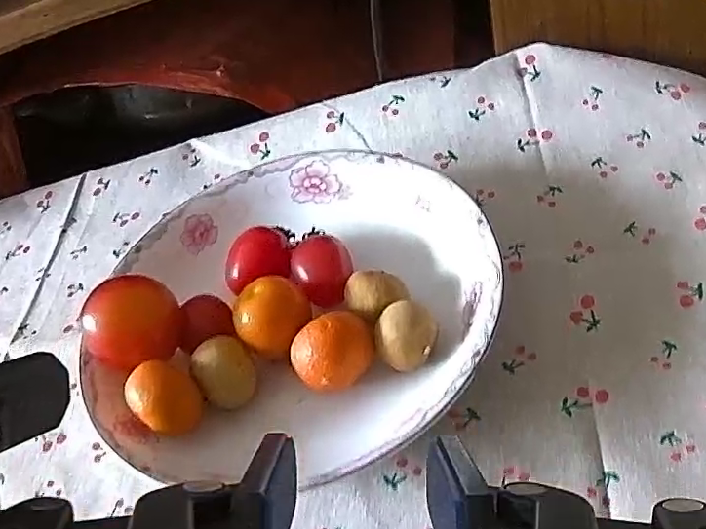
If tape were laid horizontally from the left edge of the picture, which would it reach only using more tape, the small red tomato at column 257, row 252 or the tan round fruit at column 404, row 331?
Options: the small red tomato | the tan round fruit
the tan round fruit
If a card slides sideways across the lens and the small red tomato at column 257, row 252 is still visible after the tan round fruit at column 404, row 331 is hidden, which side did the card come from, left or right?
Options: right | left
right
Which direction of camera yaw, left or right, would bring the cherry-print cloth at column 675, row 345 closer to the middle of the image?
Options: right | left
right
